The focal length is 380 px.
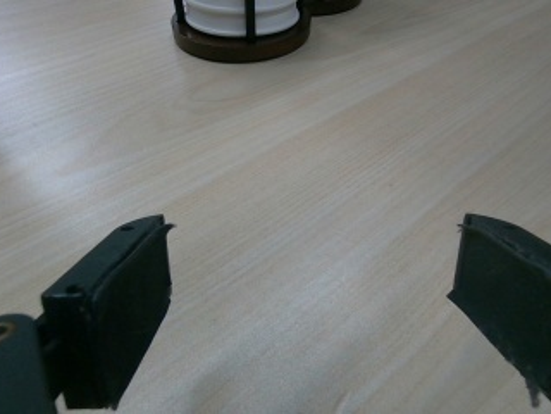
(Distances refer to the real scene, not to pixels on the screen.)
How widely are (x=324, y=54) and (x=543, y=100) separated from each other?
14.7cm

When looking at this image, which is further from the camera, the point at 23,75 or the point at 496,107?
the point at 23,75

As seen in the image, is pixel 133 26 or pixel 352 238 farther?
pixel 133 26

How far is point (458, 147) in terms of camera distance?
0.20m

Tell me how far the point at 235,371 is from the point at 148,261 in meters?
0.06

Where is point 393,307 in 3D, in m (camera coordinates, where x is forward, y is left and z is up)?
(0.136, -0.043, -0.037)

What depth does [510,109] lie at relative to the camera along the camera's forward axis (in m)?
0.23

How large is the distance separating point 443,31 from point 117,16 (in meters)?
0.27

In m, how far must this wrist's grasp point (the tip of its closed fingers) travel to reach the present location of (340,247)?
0.04

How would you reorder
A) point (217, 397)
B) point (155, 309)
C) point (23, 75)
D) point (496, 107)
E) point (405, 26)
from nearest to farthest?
1. point (155, 309)
2. point (217, 397)
3. point (496, 107)
4. point (23, 75)
5. point (405, 26)

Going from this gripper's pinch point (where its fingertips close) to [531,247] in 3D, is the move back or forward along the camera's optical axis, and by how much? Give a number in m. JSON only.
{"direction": "back", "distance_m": 0.038}

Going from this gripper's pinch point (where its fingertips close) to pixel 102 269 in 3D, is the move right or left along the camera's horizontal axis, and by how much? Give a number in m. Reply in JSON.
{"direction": "left", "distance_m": 0.044}

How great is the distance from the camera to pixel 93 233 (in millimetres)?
161

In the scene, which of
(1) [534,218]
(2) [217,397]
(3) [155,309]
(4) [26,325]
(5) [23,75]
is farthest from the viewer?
(5) [23,75]

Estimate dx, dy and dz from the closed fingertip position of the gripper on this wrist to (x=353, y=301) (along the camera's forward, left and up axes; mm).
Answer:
(25, -17, -27)

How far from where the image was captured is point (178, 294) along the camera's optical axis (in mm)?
141

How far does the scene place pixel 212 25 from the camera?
25.5 centimetres

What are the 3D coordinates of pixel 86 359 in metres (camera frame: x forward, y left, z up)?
(0.064, 0.032, -0.026)

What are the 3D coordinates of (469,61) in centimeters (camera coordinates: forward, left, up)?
(26.6, -14.0, 10.5)

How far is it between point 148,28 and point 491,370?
32.1cm

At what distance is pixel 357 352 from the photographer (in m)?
0.12

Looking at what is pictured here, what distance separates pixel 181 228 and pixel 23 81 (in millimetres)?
176

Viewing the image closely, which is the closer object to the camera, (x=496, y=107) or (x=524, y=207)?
(x=524, y=207)

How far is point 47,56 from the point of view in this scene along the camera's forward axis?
0.27 m

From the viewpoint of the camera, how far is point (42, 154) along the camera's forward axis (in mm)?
196

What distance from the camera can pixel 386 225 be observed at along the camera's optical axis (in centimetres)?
16.3

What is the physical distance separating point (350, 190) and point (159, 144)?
4.10 inches
